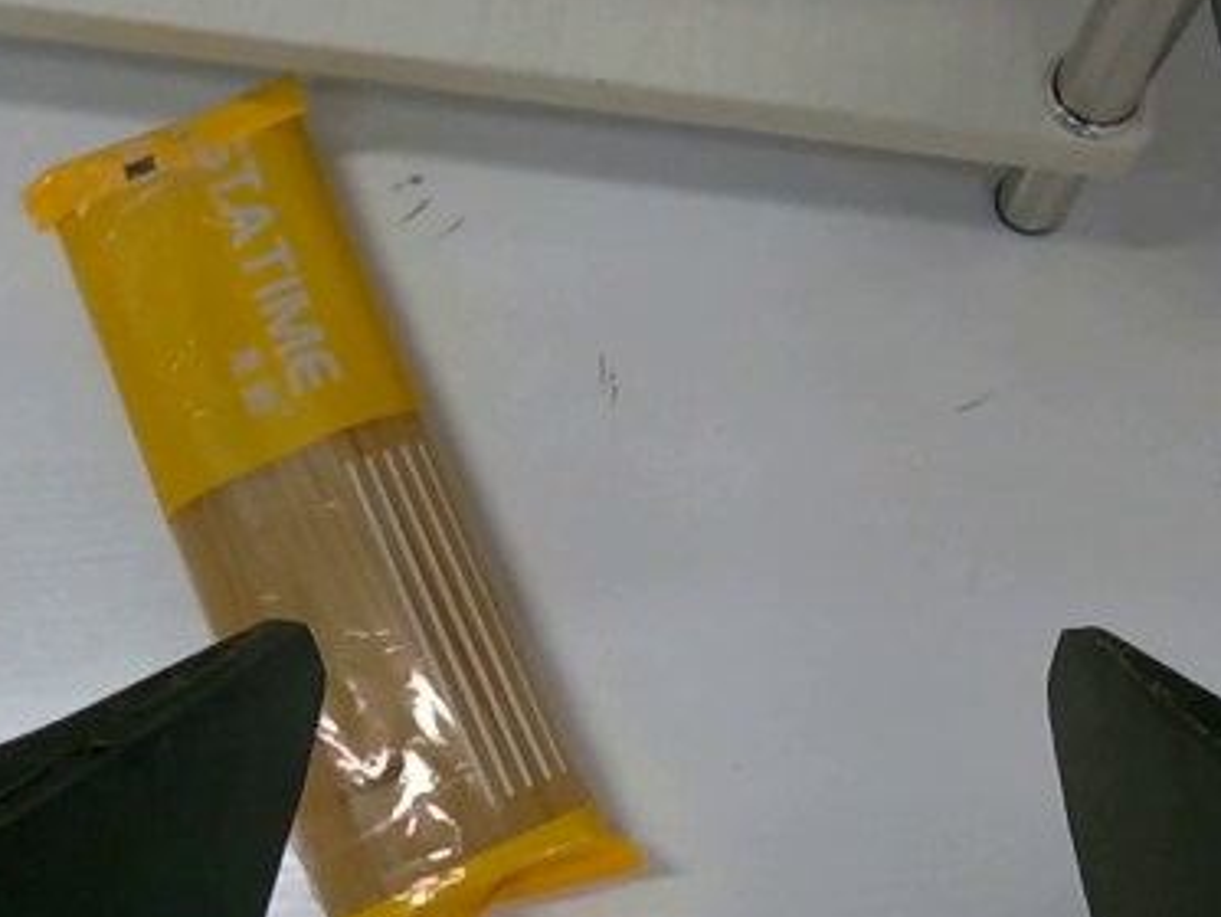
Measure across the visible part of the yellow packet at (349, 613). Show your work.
Actual size ≈ 26.2 cm
Edges: (139, 138), (481, 911)
Apparent size = √((481 - 139)² + (911 - 138)²) = 845 px
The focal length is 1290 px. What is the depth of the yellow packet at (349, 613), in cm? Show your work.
Depth = focal length × actual size / apparent size = 1290 × 26.2 / 845 = 40.0 cm
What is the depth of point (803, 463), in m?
0.42
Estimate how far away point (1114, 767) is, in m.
0.12
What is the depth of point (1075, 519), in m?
0.42
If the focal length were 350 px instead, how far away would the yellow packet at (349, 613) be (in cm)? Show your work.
Depth = focal length × actual size / apparent size = 350 × 26.2 / 845 = 10.9 cm
